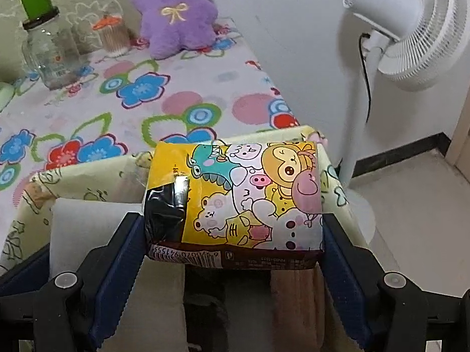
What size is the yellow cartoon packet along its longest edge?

roughly 2.7in

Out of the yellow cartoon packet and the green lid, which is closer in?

the yellow cartoon packet

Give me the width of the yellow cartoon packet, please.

roughly 1.9in

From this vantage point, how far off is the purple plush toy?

roughly 18.6in

